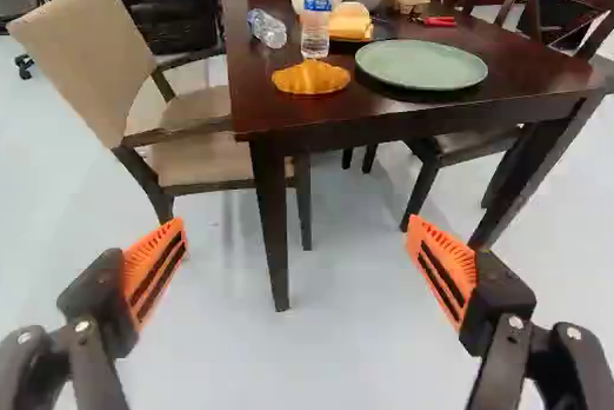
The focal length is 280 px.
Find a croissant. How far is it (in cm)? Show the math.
Pixel: (309, 78)
Endpoints: (272, 76), (349, 76)
Span in the image = 349 - 272 = 77 px
True span ≈ 14.1 cm
Distance = focal length × true span / span in the image = 280 × 14.1 / 77 = 51.3 cm
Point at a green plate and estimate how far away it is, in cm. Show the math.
Pixel: (411, 64)
Endpoints: (356, 58), (487, 72)
Span in the image = √((487 - 356)² + (72 - 58)²) = 132 px
True span ≈ 25.1 cm
Distance = focal length × true span / span in the image = 280 × 25.1 / 132 = 53.2 cm
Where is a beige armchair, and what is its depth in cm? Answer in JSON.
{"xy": [81, 38], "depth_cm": 58.9}
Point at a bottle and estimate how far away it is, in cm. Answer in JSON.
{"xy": [267, 28], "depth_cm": 65.7}
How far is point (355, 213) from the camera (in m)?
1.19
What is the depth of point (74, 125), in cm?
171.0
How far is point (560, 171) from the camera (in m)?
1.40
